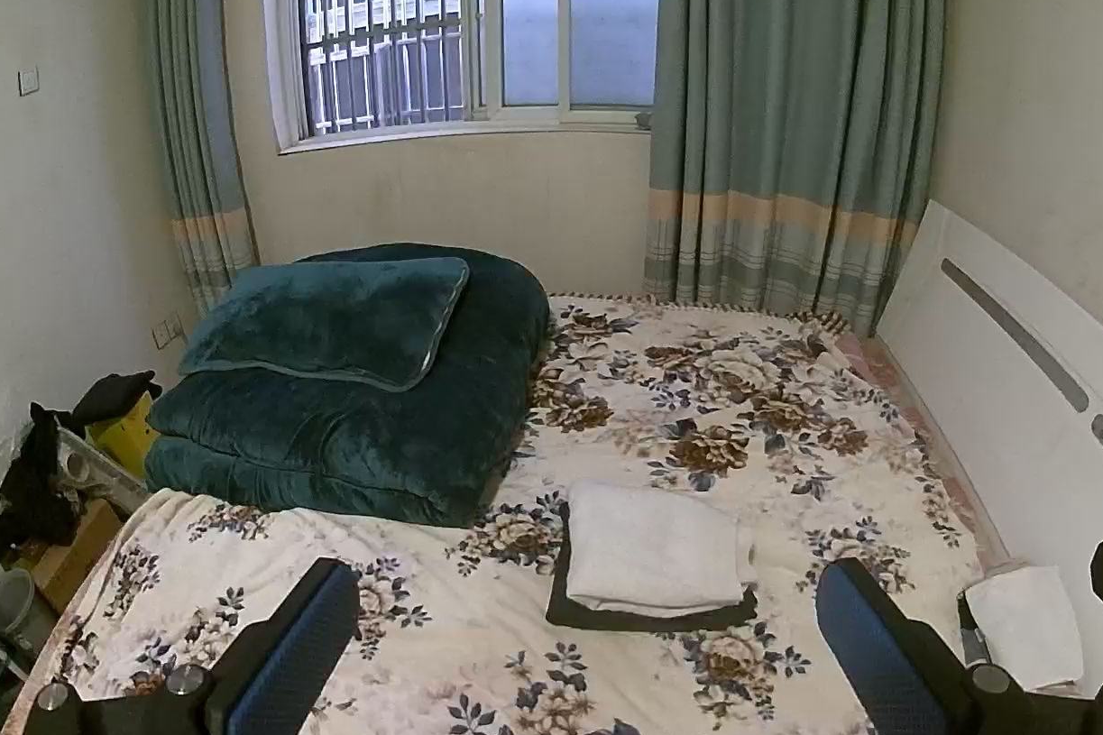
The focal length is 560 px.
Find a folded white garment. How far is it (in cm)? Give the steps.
Pixel: (649, 554)
Endpoints: (571, 542), (752, 563)
Apparent span = sqrt((752 - 571)**2 + (563 - 542)**2) = 182 px
True span ~ 26.4 cm
Depth = focal length * true span / apparent span = 560 * 26.4 / 182 = 81.2 cm
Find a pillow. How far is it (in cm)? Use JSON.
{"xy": [330, 318], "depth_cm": 101.7}
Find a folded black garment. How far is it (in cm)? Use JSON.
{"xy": [613, 620], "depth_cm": 74.5}
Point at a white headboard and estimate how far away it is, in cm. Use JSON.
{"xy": [1060, 435], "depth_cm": 75.2}
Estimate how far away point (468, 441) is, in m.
0.918
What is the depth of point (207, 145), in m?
1.335
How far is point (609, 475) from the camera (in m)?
1.005
